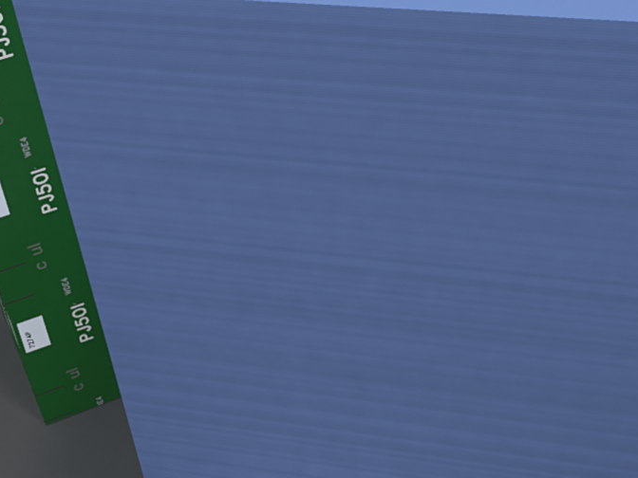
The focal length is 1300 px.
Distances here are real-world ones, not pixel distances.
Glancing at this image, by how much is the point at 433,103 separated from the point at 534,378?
81 millimetres

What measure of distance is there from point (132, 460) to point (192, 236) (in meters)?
0.176

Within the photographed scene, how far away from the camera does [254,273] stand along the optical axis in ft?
1.035

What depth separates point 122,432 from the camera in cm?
47.6

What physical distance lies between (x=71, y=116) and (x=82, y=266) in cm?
15.5

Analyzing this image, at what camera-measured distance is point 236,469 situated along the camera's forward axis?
1.207 ft

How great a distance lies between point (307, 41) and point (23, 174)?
0.176 metres

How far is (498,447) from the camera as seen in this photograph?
1.091ft

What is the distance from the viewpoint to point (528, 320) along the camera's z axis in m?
0.301

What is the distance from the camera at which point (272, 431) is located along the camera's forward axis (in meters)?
0.352

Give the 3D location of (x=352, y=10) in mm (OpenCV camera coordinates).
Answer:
(7, -46, 260)

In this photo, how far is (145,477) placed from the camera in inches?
15.03

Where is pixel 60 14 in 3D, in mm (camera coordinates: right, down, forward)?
(-56, -48, 280)

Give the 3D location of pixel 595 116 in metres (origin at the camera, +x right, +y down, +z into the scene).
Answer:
(0.056, -0.025, 0.261)

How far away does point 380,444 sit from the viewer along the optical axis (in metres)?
0.344

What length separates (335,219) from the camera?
297mm

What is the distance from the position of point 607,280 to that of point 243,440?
0.120 metres

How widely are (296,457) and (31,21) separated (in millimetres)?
142
